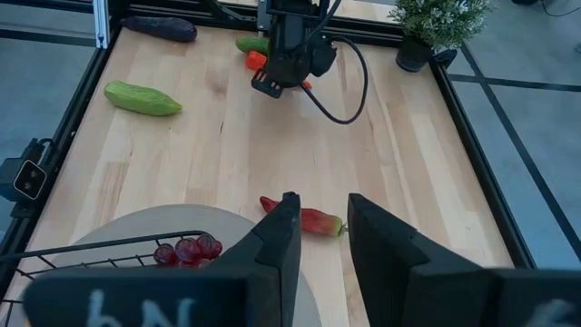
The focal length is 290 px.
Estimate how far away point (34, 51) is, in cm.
157.6
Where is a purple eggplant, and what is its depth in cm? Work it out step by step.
Pixel: (172, 28)
Opposite edges: (121, 21), (196, 32)
Span in pixels = √((196 - 121)² + (32 - 21)²) = 76 px
Real span ≈ 16.3 cm
Distance from the camera = focal length · real span / span in pixels = 290 · 16.3 / 76 = 62.2 cm
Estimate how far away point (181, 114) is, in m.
0.526
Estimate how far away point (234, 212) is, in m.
0.444
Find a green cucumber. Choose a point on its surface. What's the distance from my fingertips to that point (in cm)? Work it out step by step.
Where the fingertips would meet: pixel (318, 211), depth ≈ 10.9 cm
Green cucumber: pixel (143, 100), depth ≈ 48.9 cm
Forward = object depth - fingertip depth = 48.9 - 10.9 = 38.0 cm
Right of the fingertips ≈ -25.5 cm
Down from the fingertips ≈ -12.1 cm
Straight-line distance = √(forward² + right² + down²) = √(38.0² + (-25.5)² + (-12.1)²) = 47.3 cm
